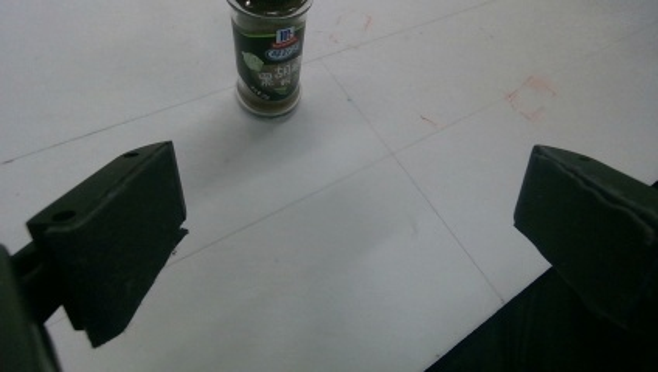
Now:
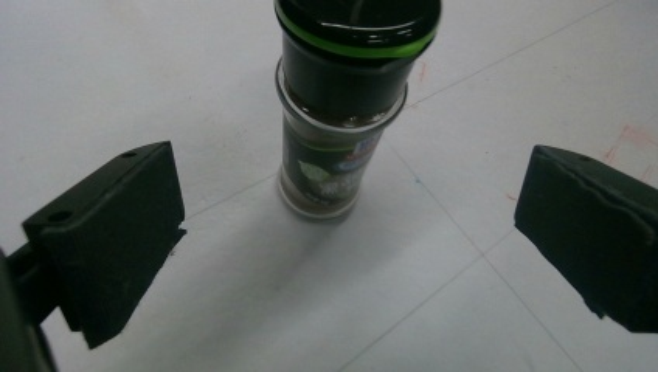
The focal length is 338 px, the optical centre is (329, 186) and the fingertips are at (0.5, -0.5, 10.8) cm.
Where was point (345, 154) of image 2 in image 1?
[270, 41]
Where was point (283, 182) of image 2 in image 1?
[238, 86]
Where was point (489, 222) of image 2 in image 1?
[402, 132]
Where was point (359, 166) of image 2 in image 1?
[287, 59]
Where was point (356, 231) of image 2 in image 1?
[293, 129]
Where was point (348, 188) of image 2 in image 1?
[282, 82]
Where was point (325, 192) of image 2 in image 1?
[264, 84]
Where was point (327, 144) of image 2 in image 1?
[257, 31]
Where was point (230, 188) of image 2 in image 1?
[198, 92]
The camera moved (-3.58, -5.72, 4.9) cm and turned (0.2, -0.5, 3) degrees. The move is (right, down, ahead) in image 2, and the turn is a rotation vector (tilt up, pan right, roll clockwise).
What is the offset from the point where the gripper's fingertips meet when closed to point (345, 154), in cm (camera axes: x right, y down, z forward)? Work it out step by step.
Same point in image 1: (270, 41)
Lens distortion: small
With the camera's turn undone = (270, 41) rotated by (-0.2, 0.5, -3) degrees = (266, 46)
Shift in y = 46 - 154 = -108 px
Pixels from centre = 46 - 186 = -140 px
Depth = (focal length * move down - pixels from centre * move ahead) / shift = (338 * (-5.72) - (-140) * 4.9) / (-108) = (-1933.36 - (-686)) / (-108) = -1247.36 / (-108) = 11.5 cm
Right of the camera = (x - centre x) * depth / focal length = (345 - 329) * 11.5 / 338 = 0.5 cm
Down from the camera = (y - centre y) * depth / focal length = (154 - 186) * 11.5 / 338 = -1.1 cm
Offset = (right, down, depth) - fingertips = (0.5, -1.1, 11.5) - (0.5, -0.5, 10.8) = (0.0, -0.6, 0.7) cm
Is that point where the fingertips would close? maybe
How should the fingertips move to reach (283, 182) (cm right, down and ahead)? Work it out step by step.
Same point in image 1: (238, 86)
Lens distortion: small
With the camera's turn undone = (238, 86) rotated by (-0.2, 0.5, -3) degrees = (236, 92)
Shift in y = 92 - 182 = -90 px
Pixels from centre = 92 - 186 = -94 px
Depth = (focal length * move down - pixels from centre * move ahead) / shift = (338 * (-5.72) - (-94) * 4.9) / (-90) = (-1933.36 - (-460.6)) / (-90) = -1472.76 / (-90) = 16.4 cm
Right of the camera = (x - centre x) * depth / focal length = (283 - 329) * 16.4 / 338 = -2.2 cm
Down from the camera = (y - centre y) * depth / focal length = (182 - 186) * 16.4 / 338 = -0.2 cm
Offset = (right, down, depth) - fingertips = (-2.2, -0.2, 16.4) - (0.5, -0.5, 10.8) = (-2.7, 0.3, 5.6) cm
Is that point where the fingertips would close? no
